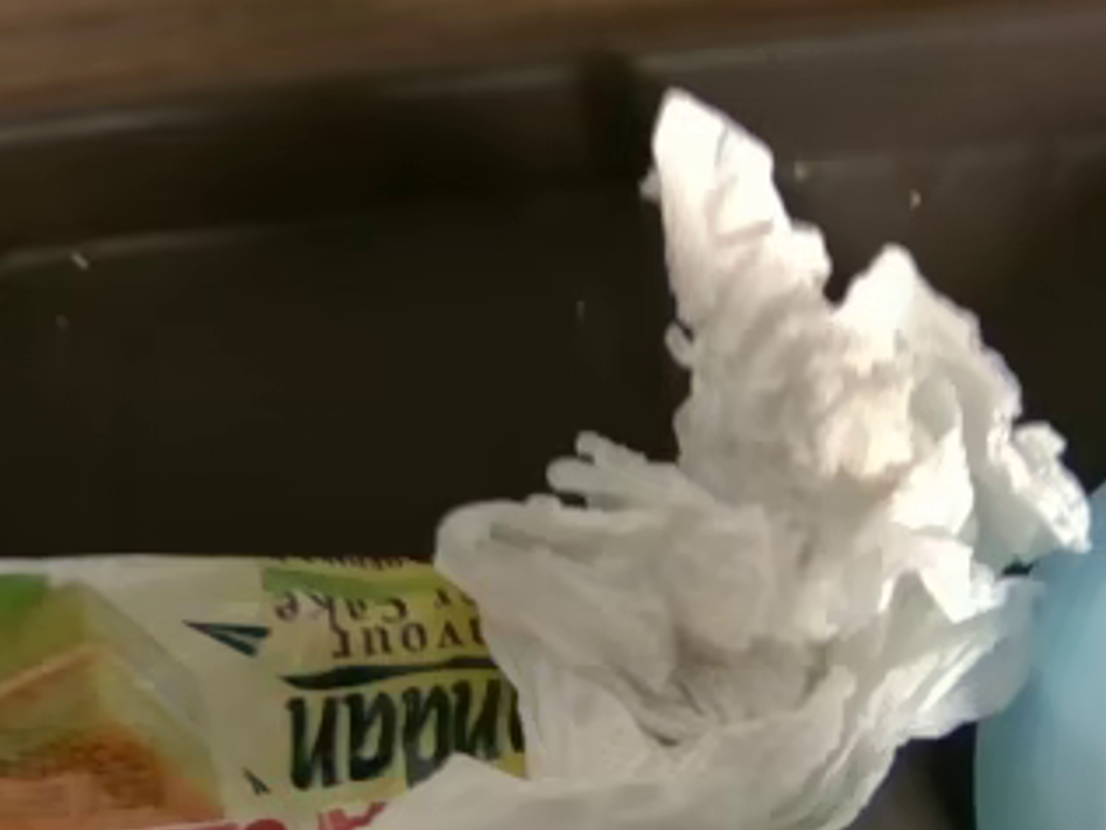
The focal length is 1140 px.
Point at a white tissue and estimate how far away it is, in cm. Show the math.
Pixel: (754, 618)
Edges: (439, 541), (884, 776)
Apparent size = √((884 - 439)² + (776 - 541)²) = 503 px
Actual size ≈ 5.1 cm
Distance from the camera = focal length · actual size / apparent size = 1140 · 5.1 / 503 = 11.6 cm
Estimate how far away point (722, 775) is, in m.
0.110
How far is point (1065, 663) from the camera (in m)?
0.118
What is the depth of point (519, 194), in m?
0.155
